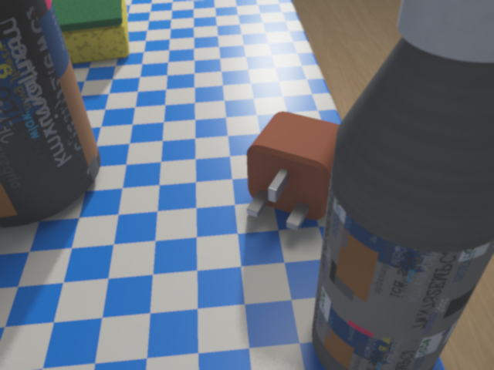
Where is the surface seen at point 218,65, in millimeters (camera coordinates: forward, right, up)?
(375, -23, 96)

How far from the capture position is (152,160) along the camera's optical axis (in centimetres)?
28.9

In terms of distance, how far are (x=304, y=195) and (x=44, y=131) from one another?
131 mm

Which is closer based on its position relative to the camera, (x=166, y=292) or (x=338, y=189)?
(x=338, y=189)

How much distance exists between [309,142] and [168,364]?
0.396 feet

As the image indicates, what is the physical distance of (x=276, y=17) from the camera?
441 millimetres

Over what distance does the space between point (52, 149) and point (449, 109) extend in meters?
0.191

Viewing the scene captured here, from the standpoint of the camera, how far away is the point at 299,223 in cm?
23.0

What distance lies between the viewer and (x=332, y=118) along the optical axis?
31.7cm

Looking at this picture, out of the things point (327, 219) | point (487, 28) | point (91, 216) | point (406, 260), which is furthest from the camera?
point (91, 216)

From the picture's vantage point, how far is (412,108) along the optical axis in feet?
0.343

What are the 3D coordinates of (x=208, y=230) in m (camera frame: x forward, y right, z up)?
(0.245, -0.020, -0.024)

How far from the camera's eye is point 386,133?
110 millimetres

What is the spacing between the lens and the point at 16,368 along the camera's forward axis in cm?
19.2

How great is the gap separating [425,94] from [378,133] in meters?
0.015

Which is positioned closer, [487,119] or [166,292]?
[487,119]

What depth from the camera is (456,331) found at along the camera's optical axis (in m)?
1.152
